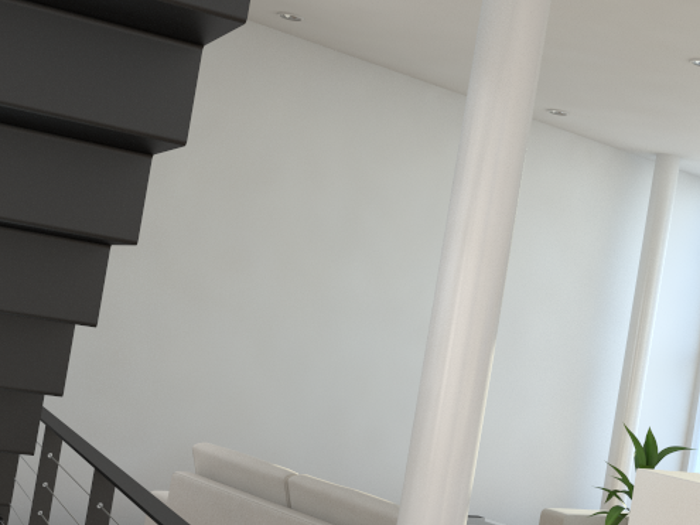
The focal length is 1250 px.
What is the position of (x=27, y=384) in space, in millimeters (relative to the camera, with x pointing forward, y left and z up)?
(2736, 682, -260)

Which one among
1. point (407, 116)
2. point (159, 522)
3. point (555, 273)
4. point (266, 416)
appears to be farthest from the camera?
point (555, 273)

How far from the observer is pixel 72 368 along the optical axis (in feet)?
18.2

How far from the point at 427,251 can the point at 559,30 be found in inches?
74.2

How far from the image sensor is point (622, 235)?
7650mm

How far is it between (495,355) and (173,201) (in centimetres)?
221

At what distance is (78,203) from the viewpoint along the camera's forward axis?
7.49 feet

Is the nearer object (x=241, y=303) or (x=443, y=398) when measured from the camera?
(x=443, y=398)

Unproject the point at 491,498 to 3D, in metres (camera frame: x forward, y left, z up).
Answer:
(7.11, -0.81, -1.35)

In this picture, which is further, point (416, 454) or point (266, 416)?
point (266, 416)

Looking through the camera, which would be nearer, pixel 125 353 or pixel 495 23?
pixel 495 23

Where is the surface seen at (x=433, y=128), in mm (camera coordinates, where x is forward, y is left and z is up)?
(6674, -445, 712)

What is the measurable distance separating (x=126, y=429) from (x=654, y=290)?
11.0 feet

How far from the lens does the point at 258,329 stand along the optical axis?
20.0 feet

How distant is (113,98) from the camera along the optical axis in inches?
81.0

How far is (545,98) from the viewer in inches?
255

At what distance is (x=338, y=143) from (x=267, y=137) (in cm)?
42

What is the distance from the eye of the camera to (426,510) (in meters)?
2.61

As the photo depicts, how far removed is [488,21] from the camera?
2.68m

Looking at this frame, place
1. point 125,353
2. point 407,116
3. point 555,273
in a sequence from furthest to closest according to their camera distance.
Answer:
point 555,273
point 407,116
point 125,353

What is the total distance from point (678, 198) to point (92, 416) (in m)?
4.15

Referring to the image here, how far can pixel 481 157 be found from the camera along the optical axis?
2.65 m

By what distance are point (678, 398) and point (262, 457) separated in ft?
10.6
